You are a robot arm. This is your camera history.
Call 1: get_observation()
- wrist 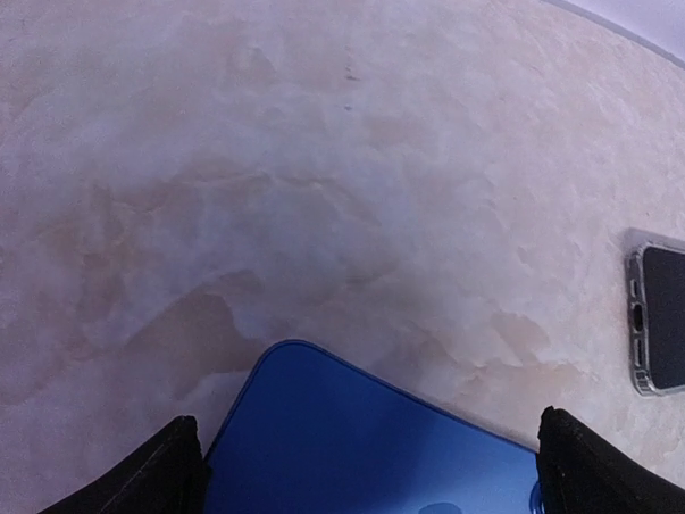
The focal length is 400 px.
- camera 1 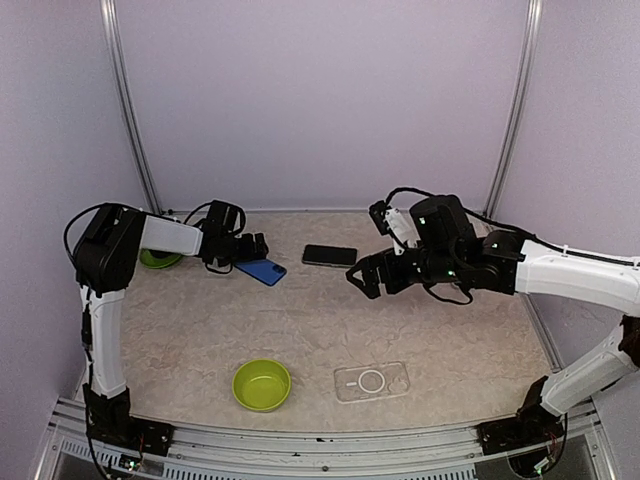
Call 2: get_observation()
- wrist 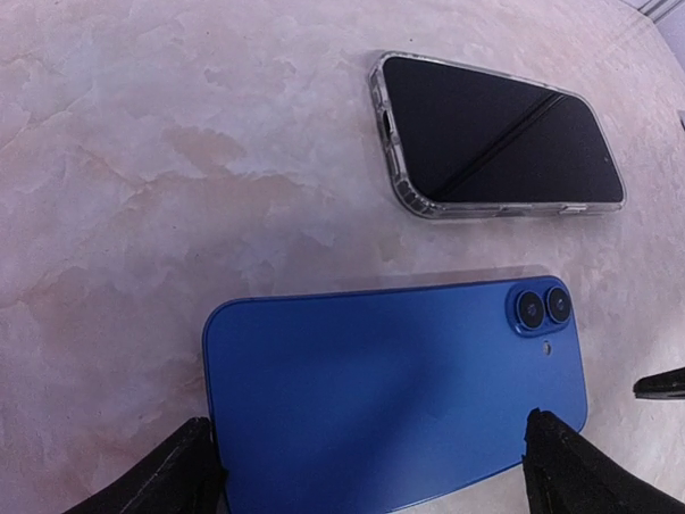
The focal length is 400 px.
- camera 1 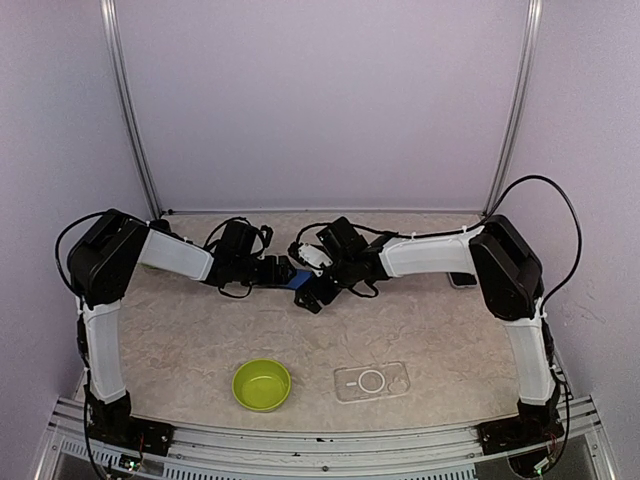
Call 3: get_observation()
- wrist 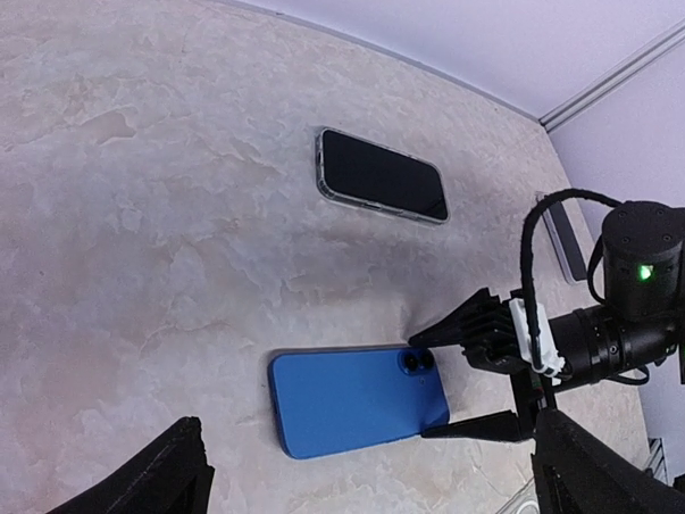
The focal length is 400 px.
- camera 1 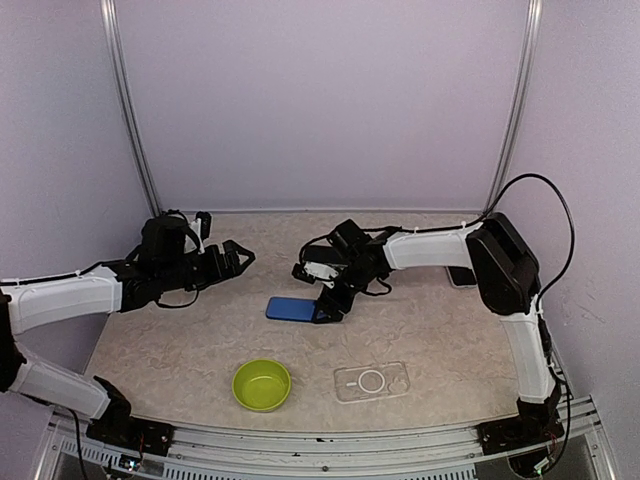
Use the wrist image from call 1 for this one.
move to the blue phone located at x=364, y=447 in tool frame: left: 0.1 cm / down: 1.3 cm / forward: 0.7 cm
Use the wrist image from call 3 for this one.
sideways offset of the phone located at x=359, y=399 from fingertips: left: 0.4 cm
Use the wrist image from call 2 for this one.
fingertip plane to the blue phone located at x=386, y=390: 2.2 cm
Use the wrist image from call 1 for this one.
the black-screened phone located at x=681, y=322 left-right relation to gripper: right
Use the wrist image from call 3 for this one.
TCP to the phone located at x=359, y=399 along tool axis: 13.2 cm
